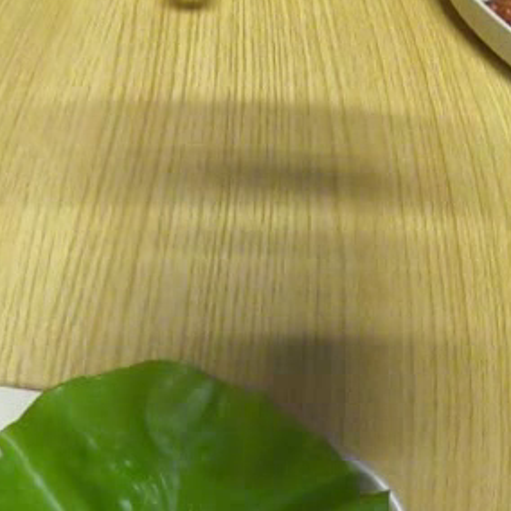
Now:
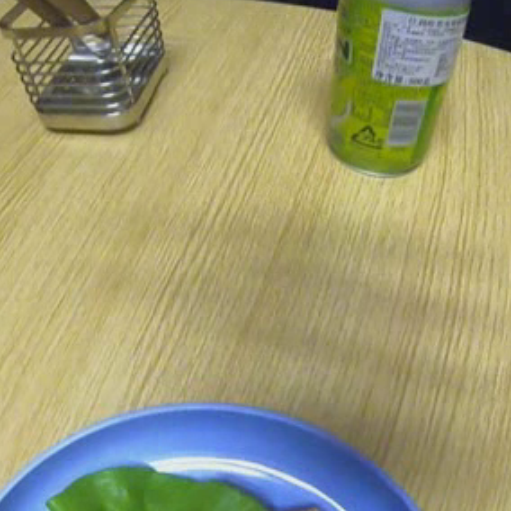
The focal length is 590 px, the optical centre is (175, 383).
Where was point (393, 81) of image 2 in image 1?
out of view
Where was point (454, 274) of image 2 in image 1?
out of view
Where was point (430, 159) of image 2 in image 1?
out of view
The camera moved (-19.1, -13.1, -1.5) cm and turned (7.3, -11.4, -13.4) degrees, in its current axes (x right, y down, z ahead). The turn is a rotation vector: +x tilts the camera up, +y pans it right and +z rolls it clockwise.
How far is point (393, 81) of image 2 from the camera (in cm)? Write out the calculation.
Same point in image 1: out of view, so can't triangulate
Depth ≈ 24.4 cm
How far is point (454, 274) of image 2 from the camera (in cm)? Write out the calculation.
Same point in image 1: out of view, so can't triangulate
Depth ≈ 28.8 cm
